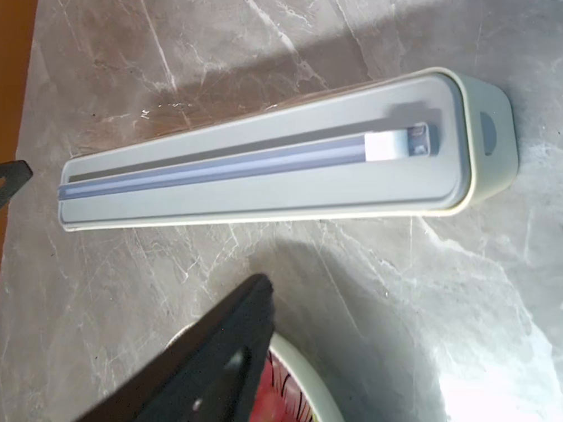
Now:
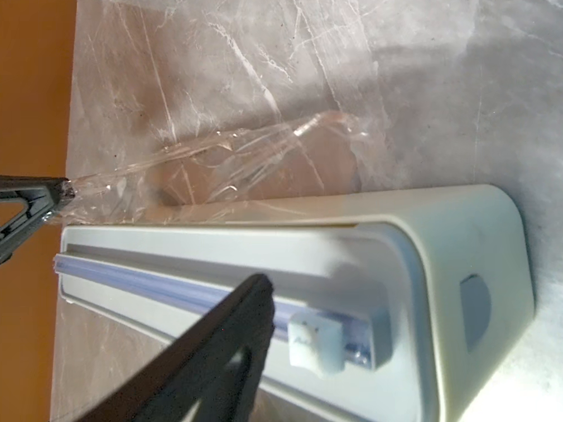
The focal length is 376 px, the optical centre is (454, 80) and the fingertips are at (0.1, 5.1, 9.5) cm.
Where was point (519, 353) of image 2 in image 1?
[508, 197]
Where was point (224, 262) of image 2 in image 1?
[284, 134]
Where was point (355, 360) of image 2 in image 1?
[416, 151]
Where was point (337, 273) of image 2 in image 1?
[393, 113]
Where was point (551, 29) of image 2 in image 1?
out of view
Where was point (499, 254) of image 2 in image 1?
[499, 118]
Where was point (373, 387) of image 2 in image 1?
[424, 175]
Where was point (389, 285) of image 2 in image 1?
[439, 107]
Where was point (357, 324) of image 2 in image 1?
[418, 129]
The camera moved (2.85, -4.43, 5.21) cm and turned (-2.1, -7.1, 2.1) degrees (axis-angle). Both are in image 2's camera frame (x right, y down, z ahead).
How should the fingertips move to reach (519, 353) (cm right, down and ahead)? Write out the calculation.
Same point in image 1: (508, 197)
Lens distortion: small
Without the rotation = (508, 197) rotated by (2.1, 7.1, -2.1) degrees = (560, 182)
Shift in y = 182 - 353 = -171 px
Pixels from centre = 182 - 80 = 102 px
Depth = (focal length · move down - pixels from centre · move ahead) / shift = (376 · (-4.43) - 102 · 5.21) / (-171) = (-1665.68 - 531.42) / (-171) = -2197.1 / (-171) = 12.8 cm
Right of the camera ≈ 2.2 cm
Down from the camera ≈ 8.7 cm
From the fingertips = (right, down, depth) - fingertips = (2.2, 8.7, 12.8) - (0.1, 5.1, 9.5) = (2.1, 3.6, 3.3) cm
Would the fingertips close on that exact spot? no
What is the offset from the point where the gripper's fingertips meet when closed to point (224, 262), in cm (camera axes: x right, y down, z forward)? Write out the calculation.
Same point in image 1: (284, 134)
Lens distortion: small
Without the rotation = (284, 134) rotated by (2.1, 7.1, -2.1) degrees = (340, 123)
Shift in y = 123 - 262 = -139 px
Pixels from centre = 123 - 80 = 43 px
Depth = (focal length · move down - pixels from centre · move ahead) / shift = (376 · (-4.43) - 43 · 5.21) / (-139) = (-1665.68 - 224.03) / (-139) = -1889.71 / (-139) = 13.6 cm
Right of the camera ≈ -8.4 cm
Down from the camera ≈ 6.1 cm
From the fingertips = (right, down, depth) - fingertips = (-8.4, 6.1, 13.6) - (0.1, 5.1, 9.5) = (-8.5, 1.0, 4.1) cm
Would the fingertips close on that exact spot? no
